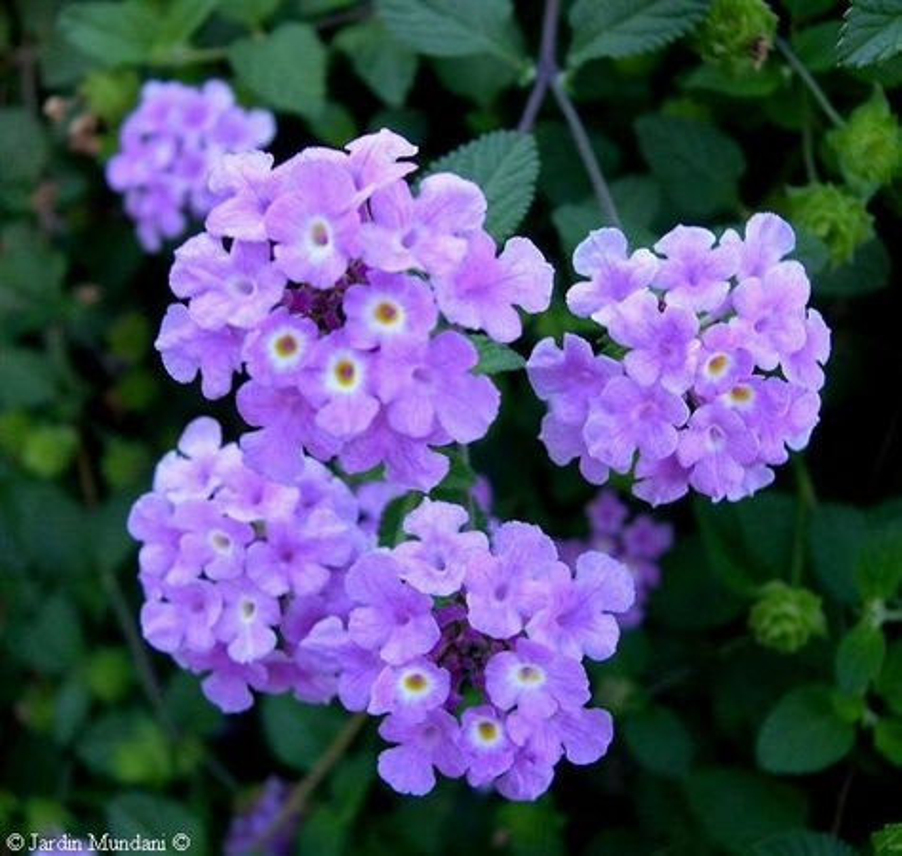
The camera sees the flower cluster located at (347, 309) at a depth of 15.7 cm.
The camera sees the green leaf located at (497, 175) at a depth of 18.3 cm.
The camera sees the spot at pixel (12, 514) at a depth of 24.9 cm.
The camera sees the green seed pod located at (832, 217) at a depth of 19.1 cm.
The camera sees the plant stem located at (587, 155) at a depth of 19.8 cm.
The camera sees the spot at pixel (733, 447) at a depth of 16.4 cm.
